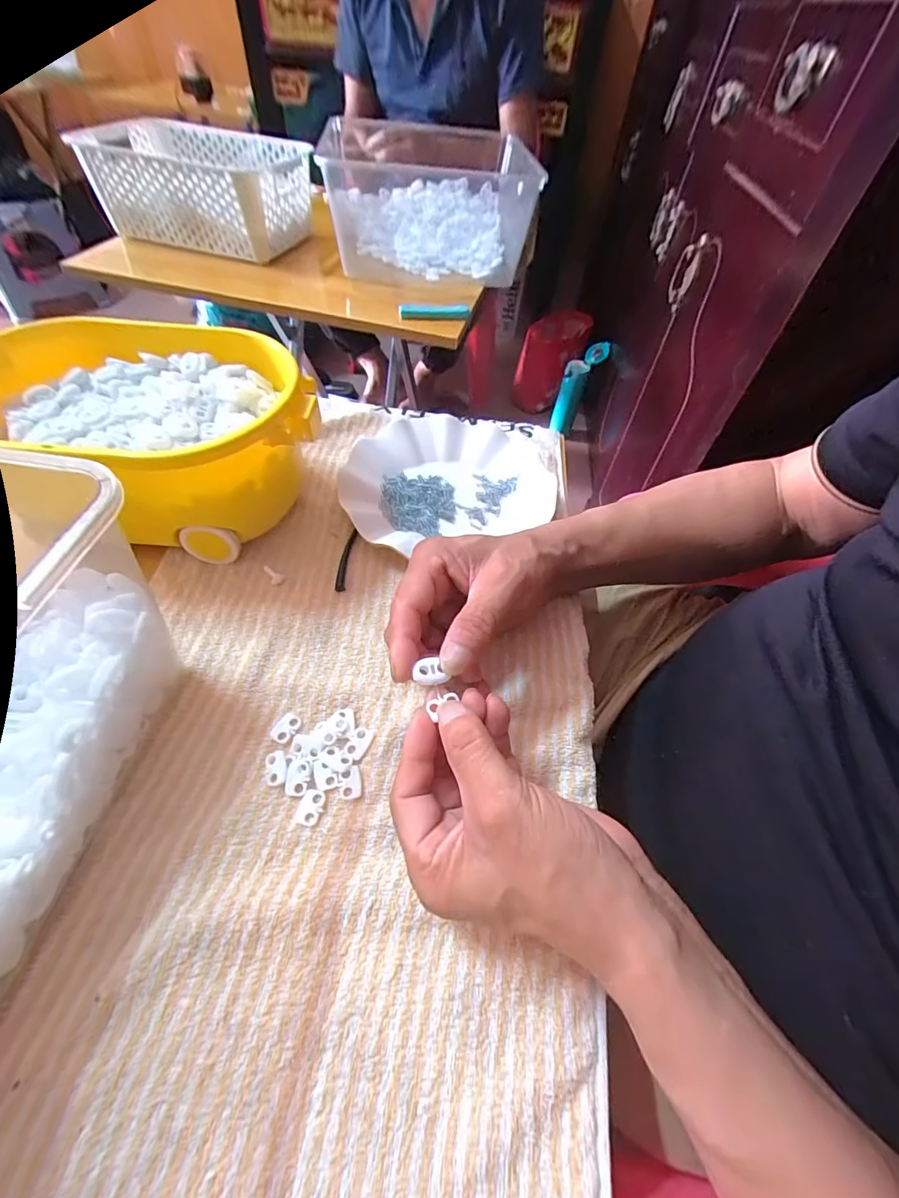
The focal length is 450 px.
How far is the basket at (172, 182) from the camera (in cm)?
70.4
